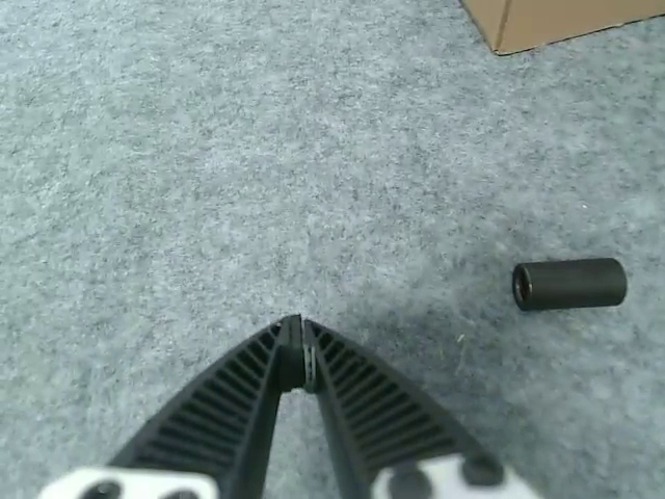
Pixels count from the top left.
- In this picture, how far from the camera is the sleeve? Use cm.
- 16.8 cm
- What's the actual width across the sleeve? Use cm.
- 1.7 cm
